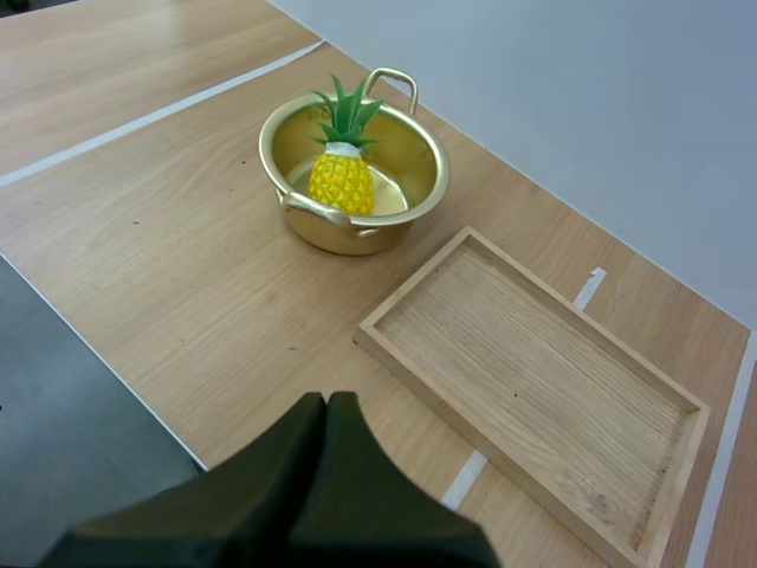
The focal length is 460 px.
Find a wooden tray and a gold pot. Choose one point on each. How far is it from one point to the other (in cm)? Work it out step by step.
Wooden tray: pixel (584, 425), depth ≈ 36.5 cm
Gold pot: pixel (408, 165), depth ≈ 46.0 cm
Gap in the image plane ≈ 27.0 cm
Depth gap = 46.0 − 36.5 = 9.5 cm
Distance = √(gap in the image plane² + depth gap²) = √(27.0² + 9.5²) = 28.6 cm
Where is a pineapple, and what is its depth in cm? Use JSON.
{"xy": [340, 184], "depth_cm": 38.8}
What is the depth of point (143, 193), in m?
0.411
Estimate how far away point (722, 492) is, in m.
0.365
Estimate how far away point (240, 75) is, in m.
0.533
